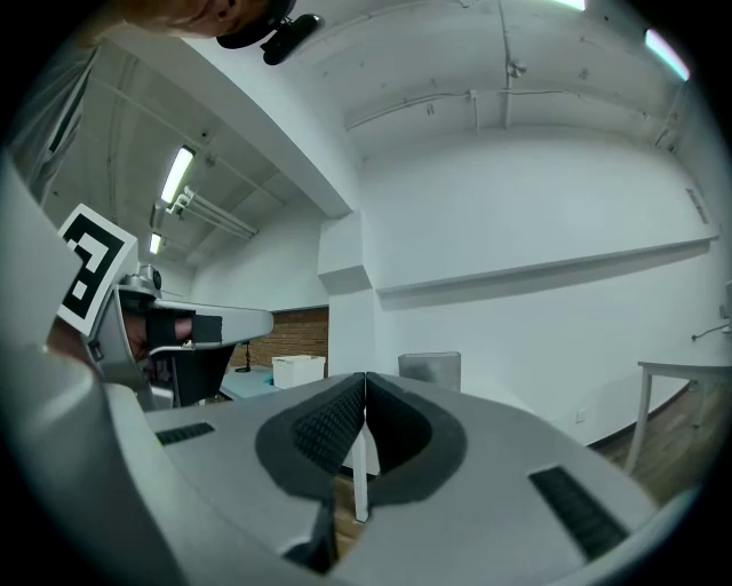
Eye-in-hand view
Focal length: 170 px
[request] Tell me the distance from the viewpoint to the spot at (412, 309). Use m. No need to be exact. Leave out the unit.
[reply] 1.3
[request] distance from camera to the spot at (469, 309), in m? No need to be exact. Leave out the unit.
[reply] 1.1
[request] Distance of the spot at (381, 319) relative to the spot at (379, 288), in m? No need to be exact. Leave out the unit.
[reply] 0.2
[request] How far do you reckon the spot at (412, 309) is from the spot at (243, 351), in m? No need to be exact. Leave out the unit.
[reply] 2.3
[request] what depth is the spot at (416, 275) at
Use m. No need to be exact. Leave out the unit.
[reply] 1.2
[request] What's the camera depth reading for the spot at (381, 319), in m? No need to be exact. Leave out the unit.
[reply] 1.3
